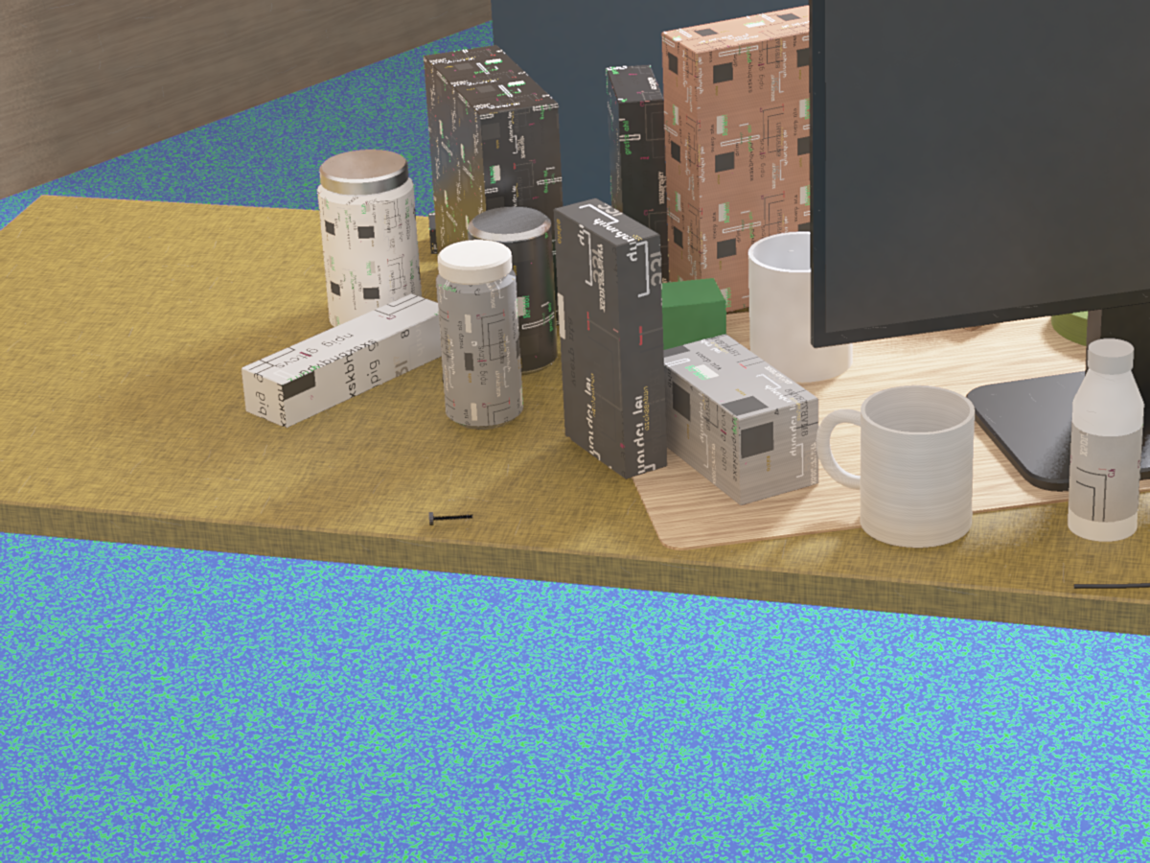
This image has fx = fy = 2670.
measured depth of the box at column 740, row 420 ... 6 ft
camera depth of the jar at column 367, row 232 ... 7 ft
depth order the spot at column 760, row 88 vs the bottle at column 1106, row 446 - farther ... The spot at column 760, row 88
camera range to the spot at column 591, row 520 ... 6 ft
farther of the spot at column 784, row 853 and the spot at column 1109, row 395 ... The spot at column 784, row 853
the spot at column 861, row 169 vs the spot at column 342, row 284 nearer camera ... The spot at column 861, row 169
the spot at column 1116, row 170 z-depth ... 6 ft
